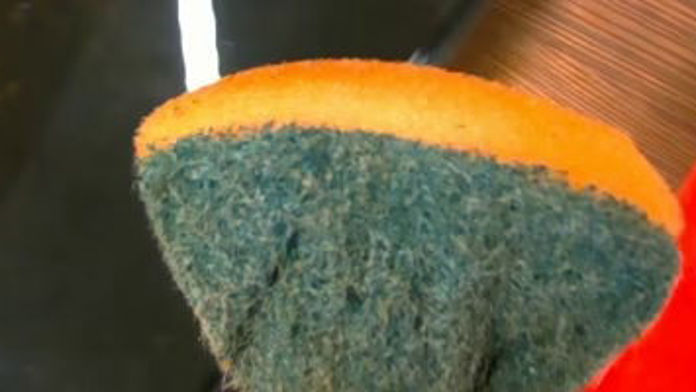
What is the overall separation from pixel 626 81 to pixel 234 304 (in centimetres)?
19.3

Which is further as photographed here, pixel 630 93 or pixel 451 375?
pixel 630 93

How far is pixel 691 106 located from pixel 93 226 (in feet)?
0.688

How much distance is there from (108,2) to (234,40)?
47 millimetres

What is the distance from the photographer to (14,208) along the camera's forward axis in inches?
8.80

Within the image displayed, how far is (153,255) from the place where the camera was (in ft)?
0.720

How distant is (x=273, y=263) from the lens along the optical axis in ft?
0.204

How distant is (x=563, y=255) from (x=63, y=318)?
0.202 meters

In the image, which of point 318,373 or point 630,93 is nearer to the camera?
point 318,373

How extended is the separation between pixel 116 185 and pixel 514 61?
144 mm

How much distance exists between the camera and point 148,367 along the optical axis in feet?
0.711

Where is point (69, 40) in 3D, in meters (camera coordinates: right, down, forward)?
(-0.097, -0.054, 0.227)

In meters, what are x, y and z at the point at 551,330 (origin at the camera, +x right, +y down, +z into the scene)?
(0.021, 0.014, 0.063)

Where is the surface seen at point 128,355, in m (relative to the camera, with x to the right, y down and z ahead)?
(-0.075, 0.055, 0.218)

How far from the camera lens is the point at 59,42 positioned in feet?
0.744

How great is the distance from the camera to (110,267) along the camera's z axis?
0.722ft

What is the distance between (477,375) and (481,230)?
0.016 metres

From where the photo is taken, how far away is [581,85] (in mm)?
217

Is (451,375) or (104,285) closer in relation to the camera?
(451,375)

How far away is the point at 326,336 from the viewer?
0.062m

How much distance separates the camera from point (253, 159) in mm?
61
